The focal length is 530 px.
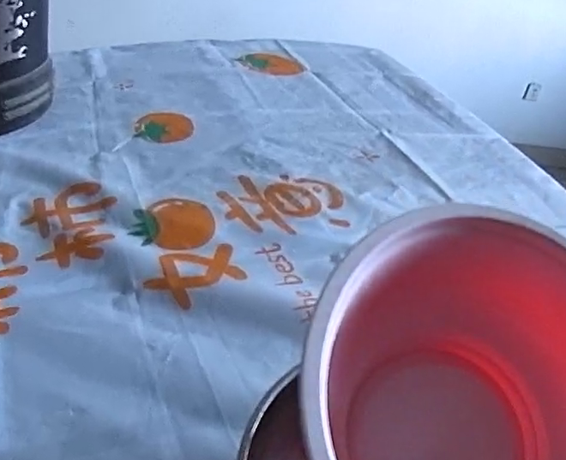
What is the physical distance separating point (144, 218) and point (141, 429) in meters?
0.157

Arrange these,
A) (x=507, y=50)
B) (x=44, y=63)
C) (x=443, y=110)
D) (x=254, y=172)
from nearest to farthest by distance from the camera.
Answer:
(x=254, y=172) → (x=44, y=63) → (x=443, y=110) → (x=507, y=50)

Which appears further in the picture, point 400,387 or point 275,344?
point 275,344

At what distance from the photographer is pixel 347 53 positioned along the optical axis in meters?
0.721

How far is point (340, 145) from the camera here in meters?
0.462

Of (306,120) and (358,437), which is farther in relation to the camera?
(306,120)

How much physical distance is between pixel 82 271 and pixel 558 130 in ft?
9.032

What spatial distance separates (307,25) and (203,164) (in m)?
1.576

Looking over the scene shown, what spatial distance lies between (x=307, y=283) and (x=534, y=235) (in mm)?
173

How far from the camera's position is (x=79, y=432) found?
207mm

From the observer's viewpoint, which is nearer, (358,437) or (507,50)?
(358,437)

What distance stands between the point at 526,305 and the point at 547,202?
34.4cm

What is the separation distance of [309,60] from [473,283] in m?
0.562

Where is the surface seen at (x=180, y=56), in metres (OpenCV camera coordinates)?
(-0.129, -0.215, 0.613)

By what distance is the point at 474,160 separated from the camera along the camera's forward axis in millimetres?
489

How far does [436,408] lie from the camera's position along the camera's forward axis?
15.6cm

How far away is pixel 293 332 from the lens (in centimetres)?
27.1

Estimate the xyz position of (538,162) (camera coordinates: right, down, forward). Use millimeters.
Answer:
(1344, -418, 2583)

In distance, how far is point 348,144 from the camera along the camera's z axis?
46.8 centimetres

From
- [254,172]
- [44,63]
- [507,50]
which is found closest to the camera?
[254,172]

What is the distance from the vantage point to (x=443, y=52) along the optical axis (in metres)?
2.037

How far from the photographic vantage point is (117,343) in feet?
0.824

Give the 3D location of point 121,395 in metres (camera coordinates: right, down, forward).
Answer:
(-0.077, 0.072, 0.226)
